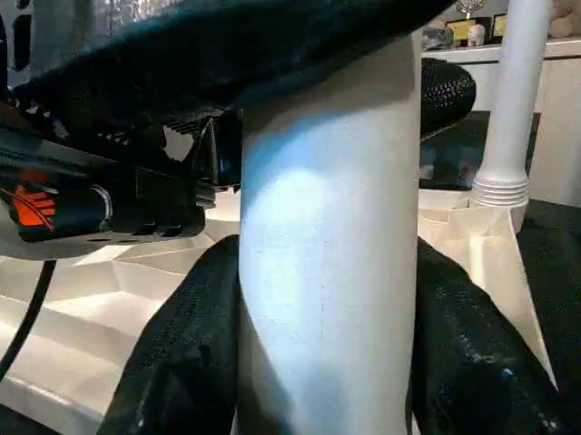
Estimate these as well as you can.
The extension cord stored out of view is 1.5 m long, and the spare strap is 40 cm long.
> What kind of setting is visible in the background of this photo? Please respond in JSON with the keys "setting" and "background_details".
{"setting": "indoors", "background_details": "a pale shelf or ledge with small items on it"}
> What is the distance between the camera and the spot at pixel [207, 275]?
Somewhere near 8.0 centimeters.
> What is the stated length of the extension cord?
1.5 m
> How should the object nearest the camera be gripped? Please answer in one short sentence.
It should be held firmly around its smooth, rounded sides so that it does not slip.
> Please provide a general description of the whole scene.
A large white cylinder stands in the foreground between black gripper parts, with a black device bearing an orange hand-shaped mark at the left. Behind it are a ribbed, off-white plastic structure and a second white cylinder rising at the right. Small items are partly visible on a ledge at the top right.
